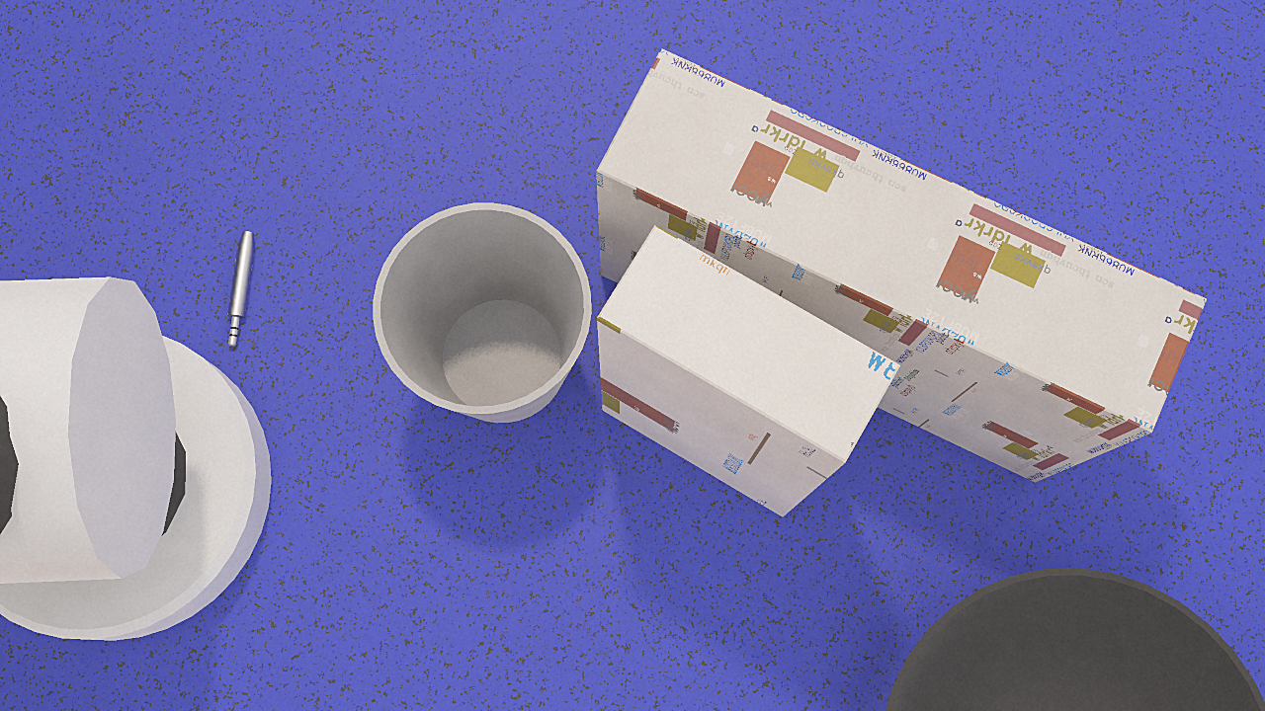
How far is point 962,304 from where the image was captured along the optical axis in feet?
1.622

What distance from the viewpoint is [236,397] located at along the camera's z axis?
0.596m

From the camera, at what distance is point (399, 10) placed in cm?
67.1

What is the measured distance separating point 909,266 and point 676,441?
145 millimetres

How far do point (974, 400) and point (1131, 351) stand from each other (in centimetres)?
7.4

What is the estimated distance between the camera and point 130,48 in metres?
0.665

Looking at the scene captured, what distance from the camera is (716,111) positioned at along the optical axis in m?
0.510

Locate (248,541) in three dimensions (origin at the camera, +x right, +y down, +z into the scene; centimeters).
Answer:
(-16.9, 8.2, 59.7)

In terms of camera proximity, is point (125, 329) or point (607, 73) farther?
point (607, 73)

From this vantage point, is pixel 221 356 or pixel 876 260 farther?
pixel 221 356

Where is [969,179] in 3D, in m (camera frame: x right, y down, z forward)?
(0.163, -0.085, 0.655)

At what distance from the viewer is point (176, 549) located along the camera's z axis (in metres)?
0.577

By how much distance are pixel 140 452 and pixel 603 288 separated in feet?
0.775

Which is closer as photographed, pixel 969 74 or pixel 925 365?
pixel 925 365

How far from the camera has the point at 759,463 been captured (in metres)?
0.531

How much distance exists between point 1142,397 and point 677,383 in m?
0.168

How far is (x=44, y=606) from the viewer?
0.571 meters

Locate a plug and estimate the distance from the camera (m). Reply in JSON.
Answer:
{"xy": [240, 282], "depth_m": 0.631}

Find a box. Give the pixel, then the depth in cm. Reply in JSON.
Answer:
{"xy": [733, 373], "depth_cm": 45.3}
